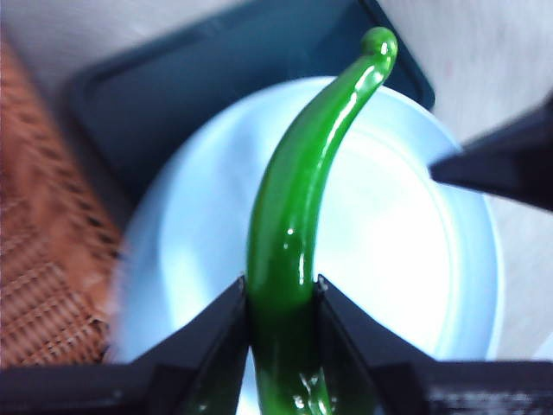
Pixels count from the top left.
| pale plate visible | yes |
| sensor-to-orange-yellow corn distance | no orange-yellow corn in this image |
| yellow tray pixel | not found |
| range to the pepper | 0.116 m |
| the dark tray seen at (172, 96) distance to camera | 0.294 m |
